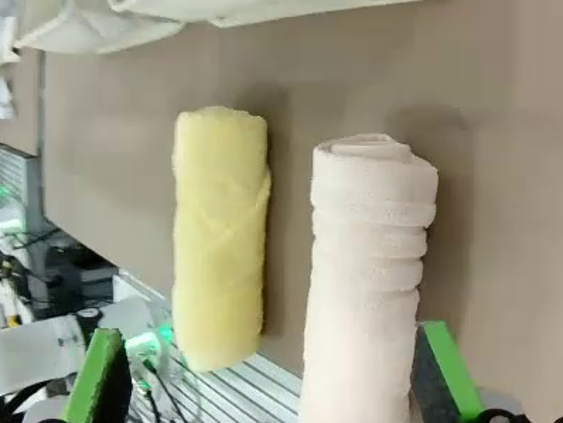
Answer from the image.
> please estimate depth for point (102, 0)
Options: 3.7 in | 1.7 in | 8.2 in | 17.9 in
17.9 in
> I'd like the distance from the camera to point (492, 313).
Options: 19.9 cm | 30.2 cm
30.2 cm
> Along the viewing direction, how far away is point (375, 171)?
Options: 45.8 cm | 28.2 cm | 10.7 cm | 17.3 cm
28.2 cm
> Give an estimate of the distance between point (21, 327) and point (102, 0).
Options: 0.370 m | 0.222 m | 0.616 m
0.616 m
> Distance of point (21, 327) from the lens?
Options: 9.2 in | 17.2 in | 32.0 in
32.0 in
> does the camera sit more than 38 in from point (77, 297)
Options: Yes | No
Yes
